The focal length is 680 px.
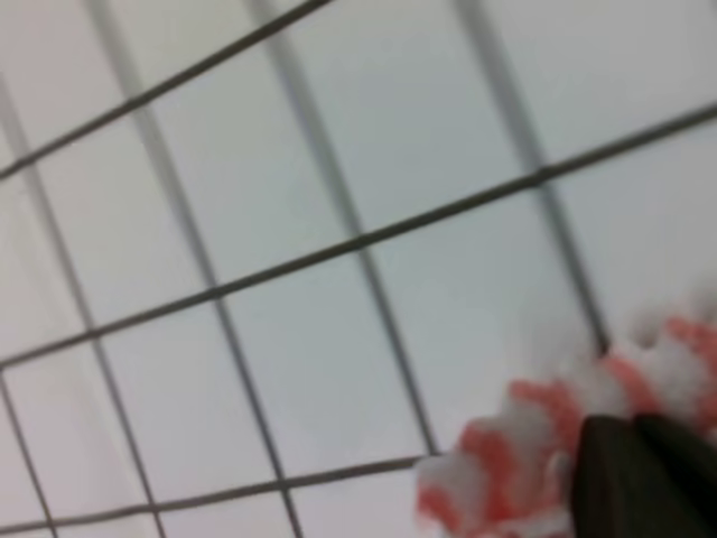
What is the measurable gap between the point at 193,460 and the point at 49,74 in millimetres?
99

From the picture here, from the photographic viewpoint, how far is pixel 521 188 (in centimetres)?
12.5

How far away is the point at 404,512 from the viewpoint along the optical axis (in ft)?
0.483

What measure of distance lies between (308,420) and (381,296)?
34mm

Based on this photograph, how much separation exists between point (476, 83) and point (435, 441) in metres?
0.071

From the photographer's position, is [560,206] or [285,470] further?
[285,470]

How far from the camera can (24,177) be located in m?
0.174

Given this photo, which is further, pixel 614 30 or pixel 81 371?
pixel 81 371

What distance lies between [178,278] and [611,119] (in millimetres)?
98

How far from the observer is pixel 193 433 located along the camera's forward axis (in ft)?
0.545

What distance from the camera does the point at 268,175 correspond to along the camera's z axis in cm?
14.5

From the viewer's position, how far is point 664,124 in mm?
114

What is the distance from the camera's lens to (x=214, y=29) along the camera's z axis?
0.145 meters

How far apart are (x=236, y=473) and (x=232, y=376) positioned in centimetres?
2.4

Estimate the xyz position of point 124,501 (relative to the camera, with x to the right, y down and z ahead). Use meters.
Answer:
(-0.059, 0.056, 0.182)

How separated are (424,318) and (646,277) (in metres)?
0.041

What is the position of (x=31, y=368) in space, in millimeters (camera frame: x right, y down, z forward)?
(-85, 21, 186)

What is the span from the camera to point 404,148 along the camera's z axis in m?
0.132

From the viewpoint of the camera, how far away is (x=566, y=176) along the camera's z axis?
121 millimetres

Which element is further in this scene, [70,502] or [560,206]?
[70,502]

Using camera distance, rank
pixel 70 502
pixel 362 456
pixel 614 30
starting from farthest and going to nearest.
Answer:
pixel 70 502 → pixel 362 456 → pixel 614 30

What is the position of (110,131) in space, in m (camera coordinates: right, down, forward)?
(-0.055, -0.037, 0.161)

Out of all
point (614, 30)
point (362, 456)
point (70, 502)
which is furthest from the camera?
point (70, 502)
